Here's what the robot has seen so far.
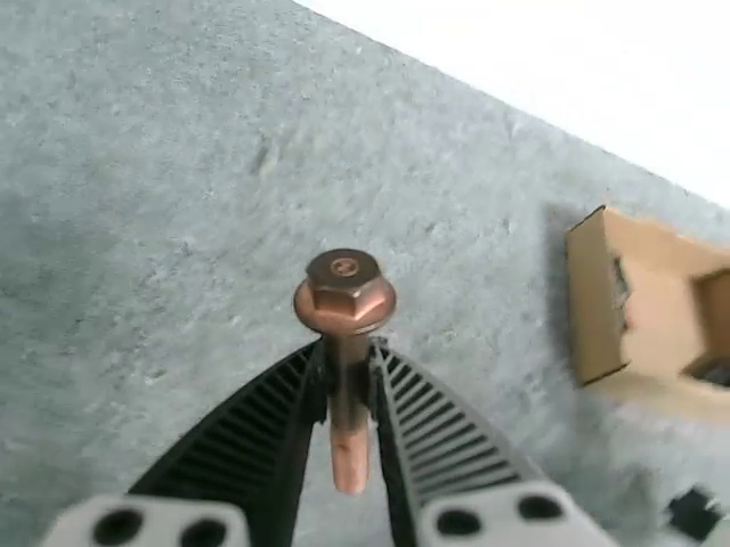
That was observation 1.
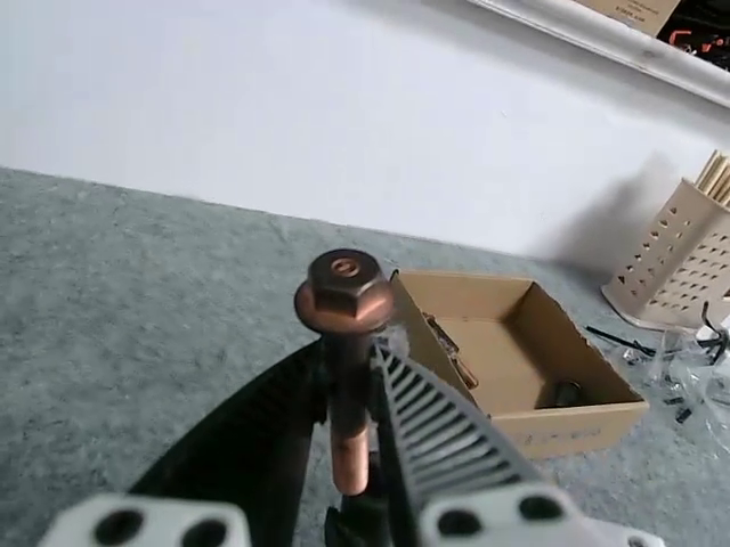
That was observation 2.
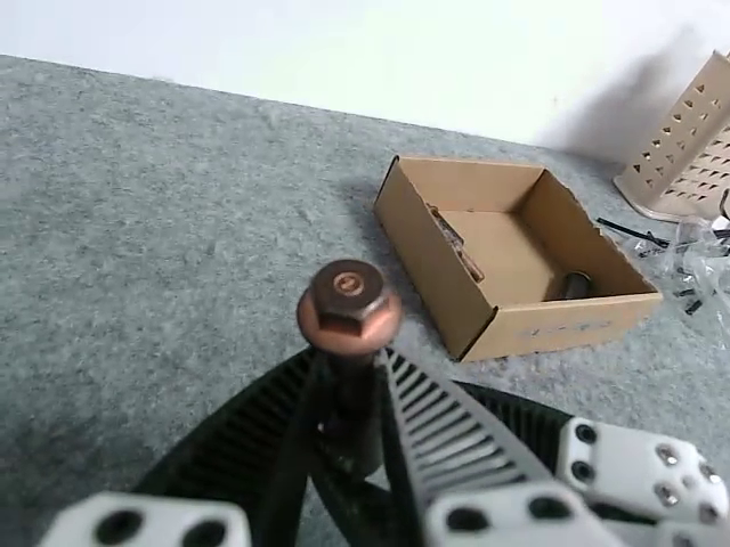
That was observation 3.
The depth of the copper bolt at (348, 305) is 102 mm.
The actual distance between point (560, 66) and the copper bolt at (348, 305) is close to 534 mm.
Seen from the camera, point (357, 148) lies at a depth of 472 mm.
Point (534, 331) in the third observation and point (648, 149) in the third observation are 364 mm apart.
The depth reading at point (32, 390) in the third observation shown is 228 mm.
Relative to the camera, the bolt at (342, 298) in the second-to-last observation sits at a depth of 108 mm.
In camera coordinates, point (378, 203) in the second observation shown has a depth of 556 mm.
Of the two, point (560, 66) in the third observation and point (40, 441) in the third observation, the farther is point (560, 66) in the third observation.
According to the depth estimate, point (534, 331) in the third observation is 325 mm from the camera.
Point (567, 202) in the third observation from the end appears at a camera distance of 468 mm.
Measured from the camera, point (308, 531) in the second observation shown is 267 mm away.
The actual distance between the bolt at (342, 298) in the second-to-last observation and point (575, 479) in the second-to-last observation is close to 330 mm.
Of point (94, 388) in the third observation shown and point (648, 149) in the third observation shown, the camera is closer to point (94, 388) in the third observation shown.
